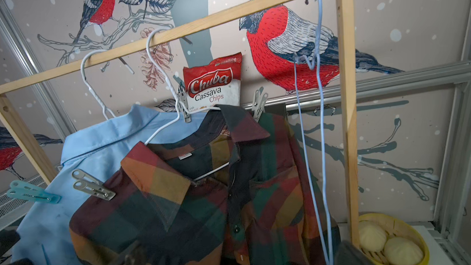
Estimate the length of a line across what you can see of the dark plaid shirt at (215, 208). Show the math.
Real span ≈ 40.8 cm
Edges: (77, 210), (313, 208)
Apparent span = √((313 − 77)² + (210 − 208)²) = 236 px
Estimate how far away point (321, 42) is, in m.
0.486
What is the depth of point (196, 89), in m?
0.539
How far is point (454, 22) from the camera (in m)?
0.412
